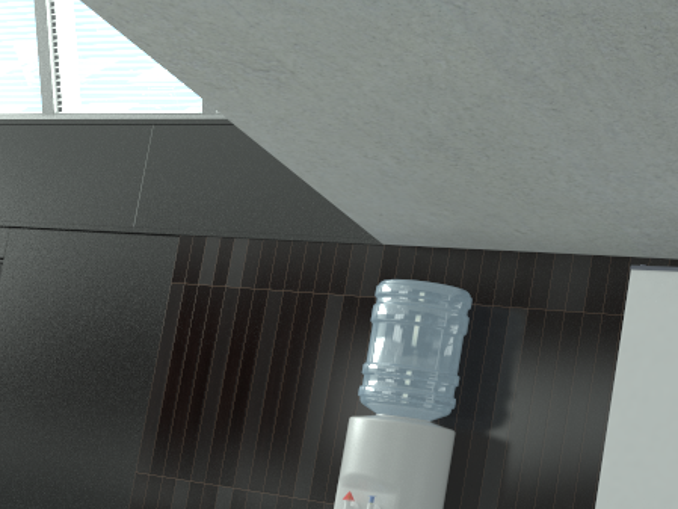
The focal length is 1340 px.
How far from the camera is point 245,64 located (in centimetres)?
418

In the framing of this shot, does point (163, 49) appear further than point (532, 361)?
No

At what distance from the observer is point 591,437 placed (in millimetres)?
5011

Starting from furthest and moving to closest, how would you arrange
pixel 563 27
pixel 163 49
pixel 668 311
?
1. pixel 668 311
2. pixel 163 49
3. pixel 563 27

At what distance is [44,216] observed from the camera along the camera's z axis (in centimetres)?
664

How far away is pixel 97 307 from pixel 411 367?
2.00 meters

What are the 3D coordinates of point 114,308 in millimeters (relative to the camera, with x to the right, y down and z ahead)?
(-1056, 258, 6317)

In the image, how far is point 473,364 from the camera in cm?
532

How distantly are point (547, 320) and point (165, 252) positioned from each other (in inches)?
76.3

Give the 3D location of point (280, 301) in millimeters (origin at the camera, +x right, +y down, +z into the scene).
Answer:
(-256, 206, 5843)

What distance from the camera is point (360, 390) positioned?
16.7ft

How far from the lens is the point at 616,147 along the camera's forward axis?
4.15 metres

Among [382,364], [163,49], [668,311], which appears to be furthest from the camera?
[382,364]

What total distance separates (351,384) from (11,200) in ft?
7.30

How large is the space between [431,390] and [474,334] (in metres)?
0.46

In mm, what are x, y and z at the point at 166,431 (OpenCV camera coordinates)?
(-772, 793, 5989)

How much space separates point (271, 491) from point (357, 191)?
1419 mm

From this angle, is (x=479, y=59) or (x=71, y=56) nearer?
(x=479, y=59)

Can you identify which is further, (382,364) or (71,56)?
(71,56)

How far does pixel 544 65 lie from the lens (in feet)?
12.2

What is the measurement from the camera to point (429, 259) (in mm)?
5530

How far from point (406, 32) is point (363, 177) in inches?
48.7

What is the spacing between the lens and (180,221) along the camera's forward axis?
6.22 meters
